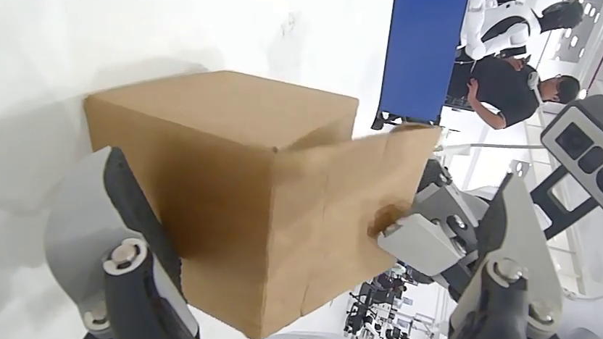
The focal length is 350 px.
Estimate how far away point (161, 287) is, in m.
0.079
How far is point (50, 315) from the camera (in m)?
0.130
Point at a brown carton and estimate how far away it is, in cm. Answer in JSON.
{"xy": [275, 206], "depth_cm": 10.3}
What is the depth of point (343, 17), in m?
0.375
